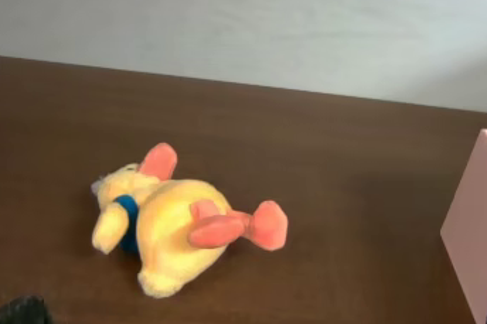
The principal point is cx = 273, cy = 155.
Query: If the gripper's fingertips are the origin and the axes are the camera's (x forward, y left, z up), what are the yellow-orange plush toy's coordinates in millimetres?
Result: 199, 60, -10
